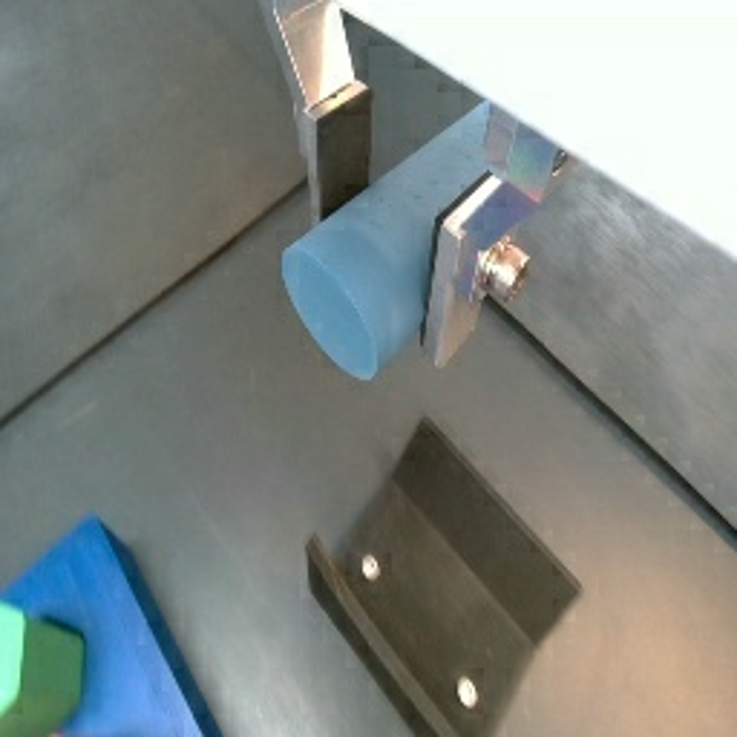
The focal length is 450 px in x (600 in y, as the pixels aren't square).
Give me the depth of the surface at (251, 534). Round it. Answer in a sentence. The distance between the lens and the surface at (251, 534) is 29 centimeters.
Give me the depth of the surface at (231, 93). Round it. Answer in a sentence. The distance between the lens and the surface at (231, 93) is 37 centimeters.
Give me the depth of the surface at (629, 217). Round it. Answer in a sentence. The distance between the lens and the surface at (629, 217) is 33 centimeters.
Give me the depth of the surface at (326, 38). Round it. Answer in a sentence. The distance between the lens and the surface at (326, 38) is 13 centimeters.
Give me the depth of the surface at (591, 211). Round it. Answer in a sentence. The distance between the lens and the surface at (591, 211) is 34 centimeters.
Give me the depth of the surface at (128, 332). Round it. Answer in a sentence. The distance between the lens and the surface at (128, 332) is 35 centimeters.
